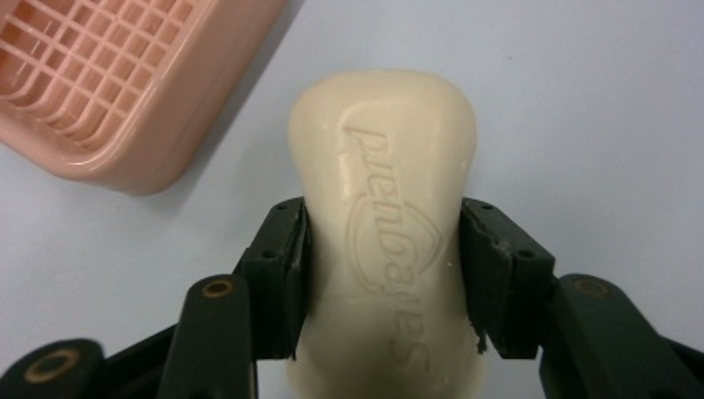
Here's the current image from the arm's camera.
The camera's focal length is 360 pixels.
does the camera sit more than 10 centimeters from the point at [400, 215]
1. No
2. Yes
1

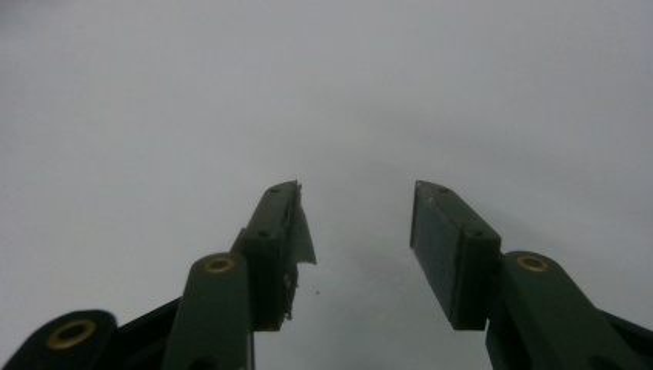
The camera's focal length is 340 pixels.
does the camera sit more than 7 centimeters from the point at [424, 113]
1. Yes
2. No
1

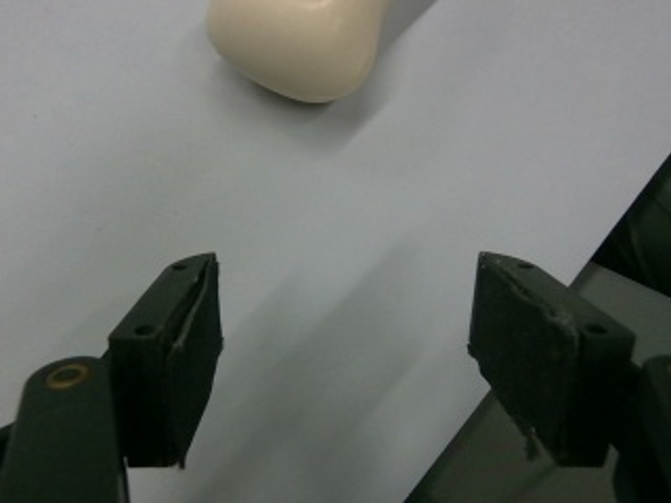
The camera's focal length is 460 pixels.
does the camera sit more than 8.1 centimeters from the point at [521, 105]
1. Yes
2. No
1

